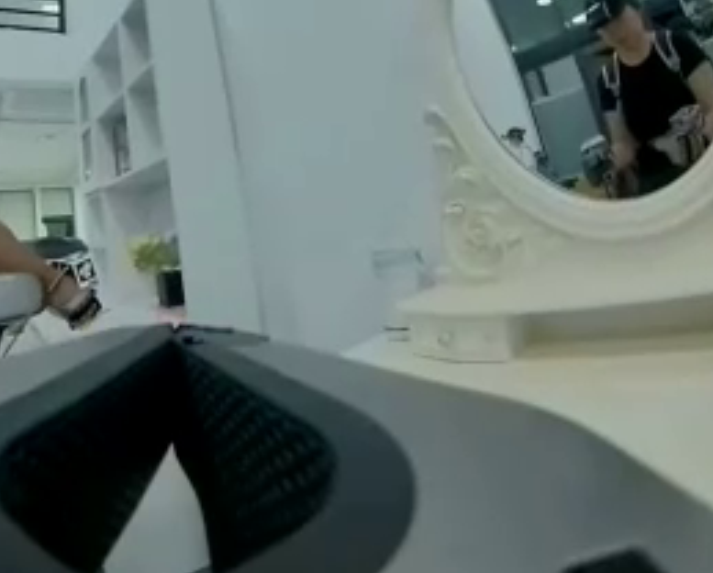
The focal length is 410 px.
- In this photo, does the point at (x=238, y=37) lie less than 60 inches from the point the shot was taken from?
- yes
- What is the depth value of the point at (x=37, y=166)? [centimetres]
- I'd estimate 343.8 centimetres.
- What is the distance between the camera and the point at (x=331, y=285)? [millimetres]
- 1121 millimetres or so.
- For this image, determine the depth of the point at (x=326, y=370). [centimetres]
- About 10.0 centimetres from the camera.
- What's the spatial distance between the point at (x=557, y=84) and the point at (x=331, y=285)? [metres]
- Best guess: 0.681 metres.
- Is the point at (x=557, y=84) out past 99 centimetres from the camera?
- no
